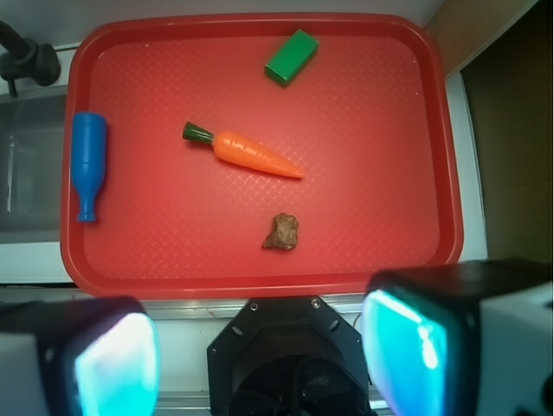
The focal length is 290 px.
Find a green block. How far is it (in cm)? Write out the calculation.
Position in the image: (291, 58)
Edge pixels: (272, 79), (311, 35)
Apparent size = √((311 − 272)² + (79 − 35)²) = 59 px
True size ≈ 6.6 cm
Distance = focal length × true size ÷ apparent size = 290 × 6.6 ÷ 59 = 32.4 cm
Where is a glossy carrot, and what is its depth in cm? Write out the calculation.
Position in the image: (246, 152)
Edge pixels: (183, 129), (302, 176)
Apparent size = √((302 − 183)² + (176 − 129)²) = 128 px
True size ≈ 13.3 cm
Distance = focal length × true size ÷ apparent size = 290 × 13.3 ÷ 128 = 30.1 cm
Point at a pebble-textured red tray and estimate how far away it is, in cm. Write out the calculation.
Position in the image: (363, 217)
Edge pixels: (63, 162), (454, 148)
Apparent size = √((454 − 63)² + (162 − 148)²) = 391 px
True size ≈ 42.3 cm
Distance = focal length × true size ÷ apparent size = 290 × 42.3 ÷ 391 = 31.4 cm
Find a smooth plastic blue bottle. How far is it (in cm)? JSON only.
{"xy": [87, 163], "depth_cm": 28.0}
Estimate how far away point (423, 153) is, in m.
0.32
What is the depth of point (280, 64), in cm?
30.4
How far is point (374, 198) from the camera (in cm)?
30.8
